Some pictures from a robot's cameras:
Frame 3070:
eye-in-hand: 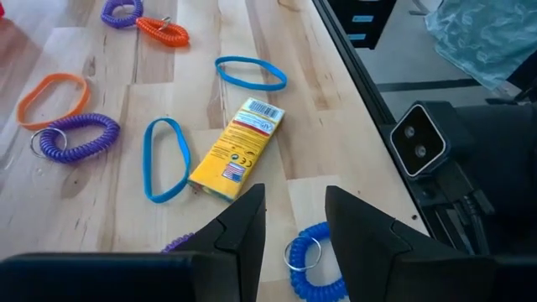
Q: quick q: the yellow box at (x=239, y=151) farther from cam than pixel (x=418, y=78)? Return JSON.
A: {"answer": false}
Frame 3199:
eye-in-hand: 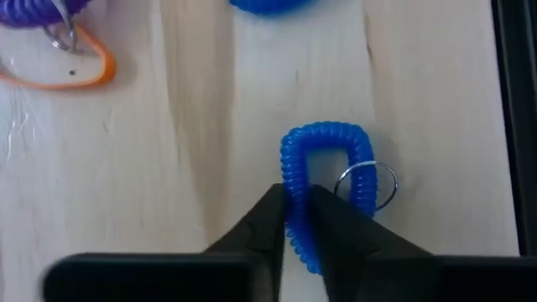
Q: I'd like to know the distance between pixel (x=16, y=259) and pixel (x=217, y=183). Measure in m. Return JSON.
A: {"answer_m": 0.081}
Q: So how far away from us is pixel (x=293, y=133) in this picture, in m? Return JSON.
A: {"answer_m": 0.092}
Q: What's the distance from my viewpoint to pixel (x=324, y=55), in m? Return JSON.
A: {"answer_m": 0.093}
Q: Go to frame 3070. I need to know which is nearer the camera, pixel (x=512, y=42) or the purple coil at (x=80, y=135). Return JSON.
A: {"answer": "purple coil at (x=80, y=135)"}
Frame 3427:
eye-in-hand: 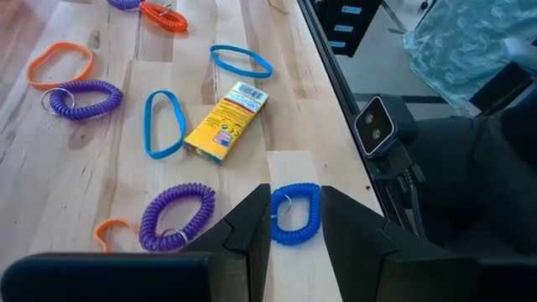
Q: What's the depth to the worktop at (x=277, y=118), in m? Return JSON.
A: {"answer_m": 0.277}
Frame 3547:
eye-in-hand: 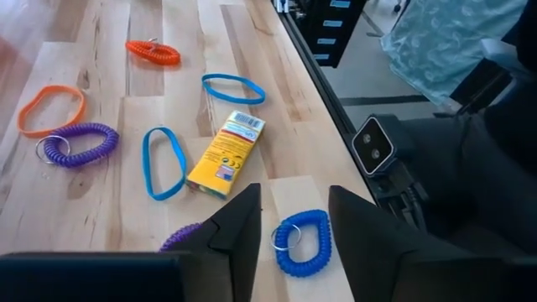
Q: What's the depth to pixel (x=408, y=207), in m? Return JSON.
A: {"answer_m": 0.232}
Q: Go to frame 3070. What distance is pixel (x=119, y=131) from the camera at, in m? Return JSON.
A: {"answer_m": 0.225}
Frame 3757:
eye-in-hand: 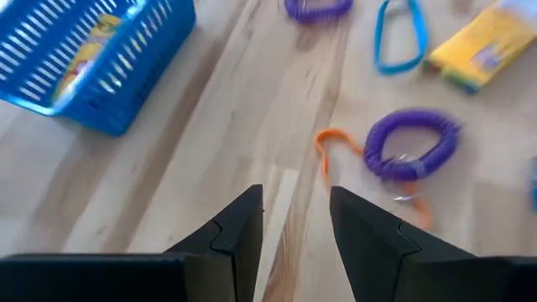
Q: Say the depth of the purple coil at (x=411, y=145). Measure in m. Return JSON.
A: {"answer_m": 0.162}
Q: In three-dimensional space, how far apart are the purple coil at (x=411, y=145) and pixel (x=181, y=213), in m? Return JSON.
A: {"answer_m": 0.147}
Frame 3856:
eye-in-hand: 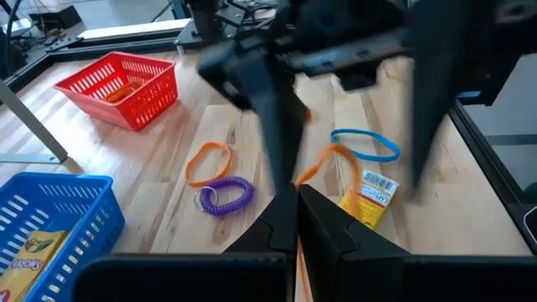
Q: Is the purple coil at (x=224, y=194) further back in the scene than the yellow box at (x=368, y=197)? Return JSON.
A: {"answer": true}
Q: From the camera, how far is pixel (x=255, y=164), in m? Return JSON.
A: {"answer_m": 0.307}
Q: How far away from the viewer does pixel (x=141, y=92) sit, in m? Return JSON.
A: {"answer_m": 0.358}
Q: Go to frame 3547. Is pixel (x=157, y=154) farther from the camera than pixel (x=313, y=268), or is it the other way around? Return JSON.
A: {"answer": "pixel (x=157, y=154)"}
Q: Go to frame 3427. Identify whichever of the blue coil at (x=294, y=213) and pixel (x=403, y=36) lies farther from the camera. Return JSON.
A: {"answer": "pixel (x=403, y=36)"}
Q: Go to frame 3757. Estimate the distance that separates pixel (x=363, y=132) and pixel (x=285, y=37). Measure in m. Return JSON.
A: {"answer_m": 0.102}
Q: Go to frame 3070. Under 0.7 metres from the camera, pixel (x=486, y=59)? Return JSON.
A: {"answer": false}
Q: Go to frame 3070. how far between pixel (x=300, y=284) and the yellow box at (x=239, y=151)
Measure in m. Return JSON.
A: {"answer_m": 0.101}
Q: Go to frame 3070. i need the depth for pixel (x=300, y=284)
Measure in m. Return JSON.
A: {"answer_m": 0.162}
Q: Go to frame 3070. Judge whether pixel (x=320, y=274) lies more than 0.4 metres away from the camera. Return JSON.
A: {"answer": false}
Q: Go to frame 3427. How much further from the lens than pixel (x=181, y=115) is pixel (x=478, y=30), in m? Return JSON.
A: {"answer_m": 1.404}
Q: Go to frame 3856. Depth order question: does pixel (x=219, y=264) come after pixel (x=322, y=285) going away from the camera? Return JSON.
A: {"answer": false}
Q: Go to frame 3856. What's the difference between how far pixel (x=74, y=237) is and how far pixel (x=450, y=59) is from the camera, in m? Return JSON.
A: {"answer_m": 0.103}
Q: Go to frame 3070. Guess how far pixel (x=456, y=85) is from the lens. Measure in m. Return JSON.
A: {"answer_m": 1.696}
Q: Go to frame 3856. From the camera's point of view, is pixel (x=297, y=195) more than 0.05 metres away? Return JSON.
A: {"answer": true}
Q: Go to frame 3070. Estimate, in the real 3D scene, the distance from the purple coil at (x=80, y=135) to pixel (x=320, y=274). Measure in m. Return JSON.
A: {"answer_m": 0.213}
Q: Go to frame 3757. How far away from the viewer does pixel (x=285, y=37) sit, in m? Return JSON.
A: {"answer_m": 0.216}
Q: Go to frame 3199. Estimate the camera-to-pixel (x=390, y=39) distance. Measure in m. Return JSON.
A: {"answer_m": 0.093}
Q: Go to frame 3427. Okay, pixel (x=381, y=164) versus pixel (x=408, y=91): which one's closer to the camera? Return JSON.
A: {"answer": "pixel (x=381, y=164)"}
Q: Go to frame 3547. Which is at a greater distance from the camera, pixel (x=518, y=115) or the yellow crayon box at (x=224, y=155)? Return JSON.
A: {"answer": "pixel (x=518, y=115)"}
